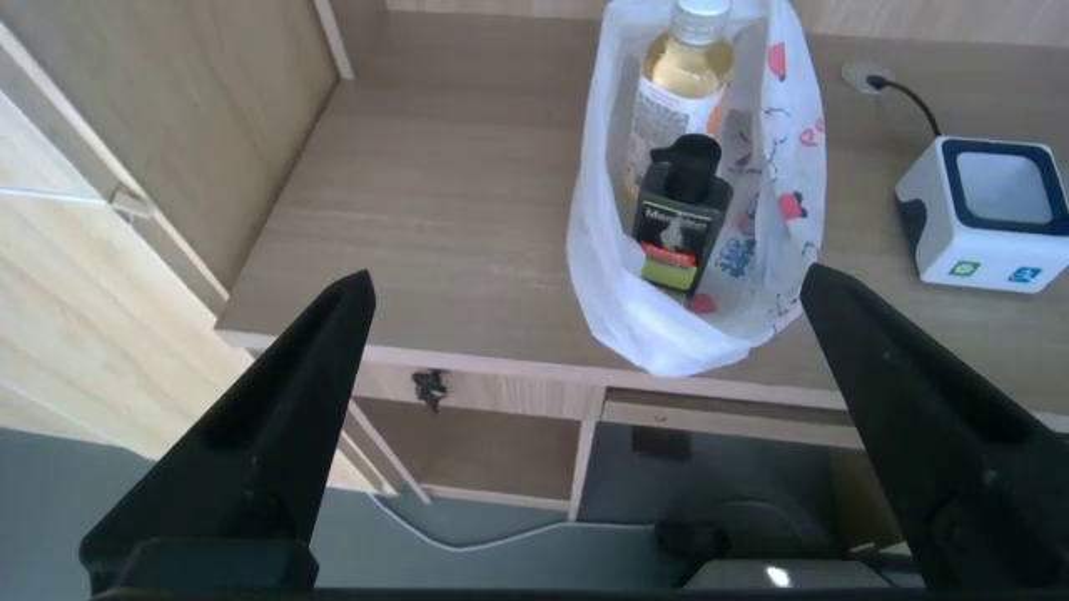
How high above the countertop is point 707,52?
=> Its height is 0.154m.
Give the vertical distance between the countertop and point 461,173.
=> It's 0.000m up.
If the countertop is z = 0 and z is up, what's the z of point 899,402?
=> Its height is 0.295m.
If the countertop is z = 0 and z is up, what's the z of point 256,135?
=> Its height is 0.049m.
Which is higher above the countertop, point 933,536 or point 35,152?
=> Point 933,536 is higher.
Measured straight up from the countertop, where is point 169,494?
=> Its height is 0.309m.
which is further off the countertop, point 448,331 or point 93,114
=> Point 93,114 is higher.
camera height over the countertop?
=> It's 0.384m up.
